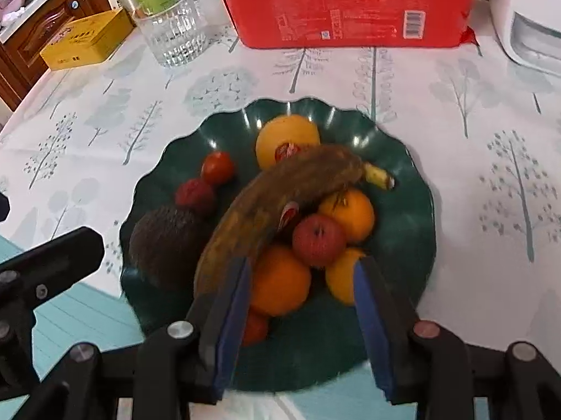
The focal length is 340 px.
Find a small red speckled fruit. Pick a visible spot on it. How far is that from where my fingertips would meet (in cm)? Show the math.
Where the fingertips would meet: at (304, 270), depth ≈ 12.9 cm
Small red speckled fruit: at (194, 195), depth ≈ 25.6 cm
Forward = object depth − fingertip depth = 25.6 − 12.9 = 12.7 cm
Right of the fingertips ≈ -8.5 cm
Down from the fingertips ≈ -2.3 cm
Distance = √(forward² + right² + down²) = √(12.7² + (-8.5)² + (-2.3)²) = 15.5 cm
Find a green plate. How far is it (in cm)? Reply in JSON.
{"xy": [314, 344], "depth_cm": 20.2}
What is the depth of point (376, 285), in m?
0.092
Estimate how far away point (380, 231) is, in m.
0.238
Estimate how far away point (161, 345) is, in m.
0.067
